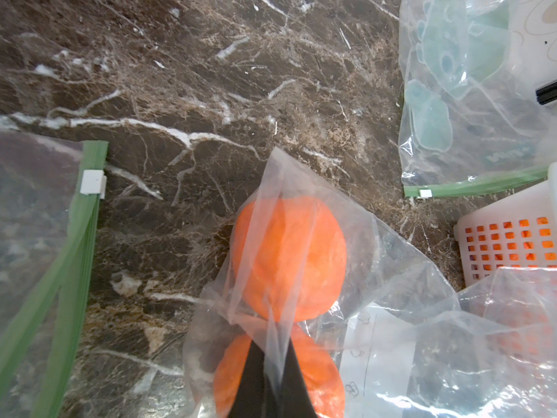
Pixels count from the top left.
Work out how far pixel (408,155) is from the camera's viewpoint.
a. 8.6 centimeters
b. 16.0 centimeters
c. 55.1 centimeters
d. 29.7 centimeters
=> d
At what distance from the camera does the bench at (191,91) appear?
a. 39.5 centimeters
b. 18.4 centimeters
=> b
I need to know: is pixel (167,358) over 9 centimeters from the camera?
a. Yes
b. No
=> a
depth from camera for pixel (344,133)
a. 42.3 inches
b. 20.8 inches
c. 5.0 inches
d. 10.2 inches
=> d
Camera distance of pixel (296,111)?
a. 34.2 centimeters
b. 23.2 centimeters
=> b
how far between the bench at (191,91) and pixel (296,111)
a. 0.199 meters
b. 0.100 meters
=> b
